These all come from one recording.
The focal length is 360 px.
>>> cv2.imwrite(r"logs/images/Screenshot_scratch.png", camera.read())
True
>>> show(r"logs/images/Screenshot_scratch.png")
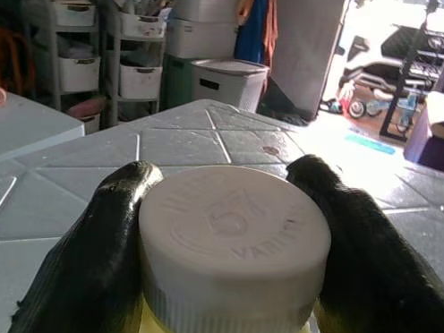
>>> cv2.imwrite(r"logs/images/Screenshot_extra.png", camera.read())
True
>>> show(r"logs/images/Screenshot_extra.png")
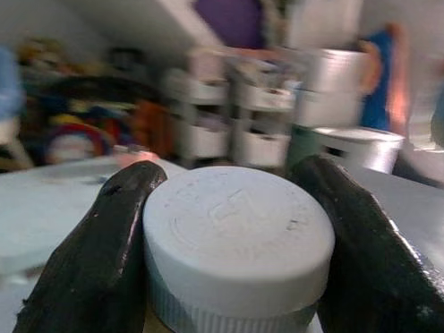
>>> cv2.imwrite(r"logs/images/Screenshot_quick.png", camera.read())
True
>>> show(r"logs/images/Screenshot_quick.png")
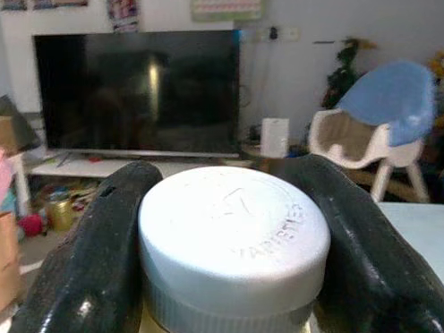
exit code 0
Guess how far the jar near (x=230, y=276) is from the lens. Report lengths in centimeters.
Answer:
I'd estimate 6.0 centimetres.
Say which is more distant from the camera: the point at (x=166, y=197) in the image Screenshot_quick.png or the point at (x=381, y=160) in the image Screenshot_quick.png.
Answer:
The point at (x=381, y=160) in the image Screenshot_quick.png is more distant.
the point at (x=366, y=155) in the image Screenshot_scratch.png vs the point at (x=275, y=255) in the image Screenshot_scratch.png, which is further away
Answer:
Looks like the point at (x=366, y=155) in the image Screenshot_scratch.png.
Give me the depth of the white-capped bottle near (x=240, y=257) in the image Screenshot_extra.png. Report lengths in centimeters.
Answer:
Roughly 6.0 centimetres from the viewpoint.
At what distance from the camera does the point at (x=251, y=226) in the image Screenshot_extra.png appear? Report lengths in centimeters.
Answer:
About 6.7 centimetres.
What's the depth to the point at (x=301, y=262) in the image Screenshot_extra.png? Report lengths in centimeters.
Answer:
Estimated at 6.1 centimetres.
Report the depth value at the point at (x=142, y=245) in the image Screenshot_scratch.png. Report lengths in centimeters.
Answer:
That's 6.8 centimetres.
